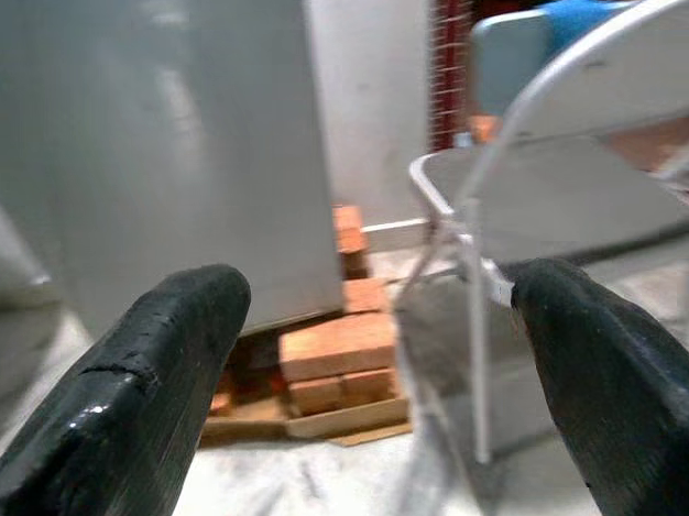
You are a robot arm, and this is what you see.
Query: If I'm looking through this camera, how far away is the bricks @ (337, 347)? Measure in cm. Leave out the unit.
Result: 79.0
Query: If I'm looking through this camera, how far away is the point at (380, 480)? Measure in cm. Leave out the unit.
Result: 78.4
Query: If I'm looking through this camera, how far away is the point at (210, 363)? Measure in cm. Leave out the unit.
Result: 8.3
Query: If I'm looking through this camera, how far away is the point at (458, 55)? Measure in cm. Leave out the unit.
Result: 94.1
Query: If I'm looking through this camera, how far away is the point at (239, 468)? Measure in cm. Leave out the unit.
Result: 82.5
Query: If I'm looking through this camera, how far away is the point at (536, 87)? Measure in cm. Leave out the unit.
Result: 39.4
